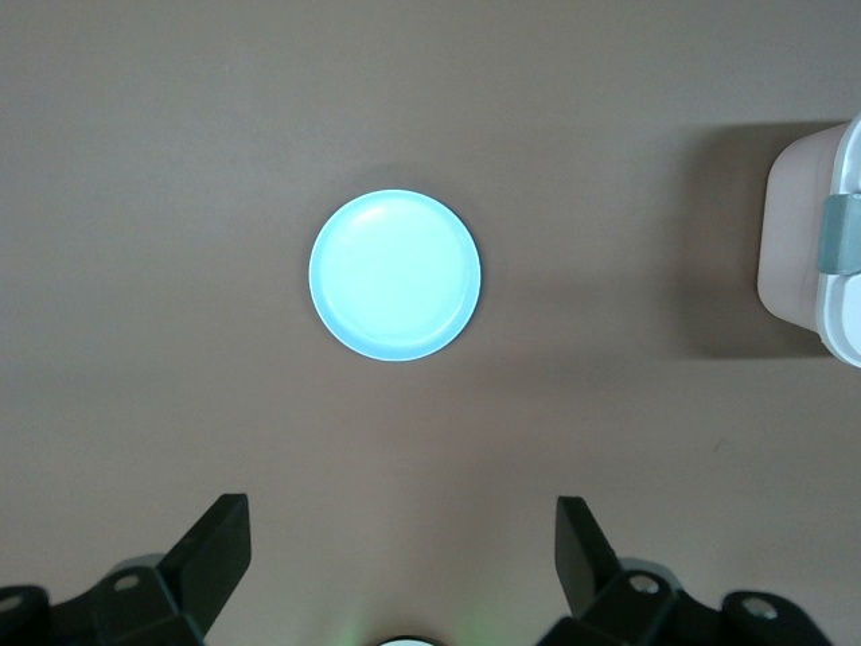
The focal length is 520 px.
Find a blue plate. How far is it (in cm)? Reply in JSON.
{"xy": [396, 268], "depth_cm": 57.7}
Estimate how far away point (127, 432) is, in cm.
61.9
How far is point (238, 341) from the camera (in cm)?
59.7
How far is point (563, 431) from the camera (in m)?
0.618
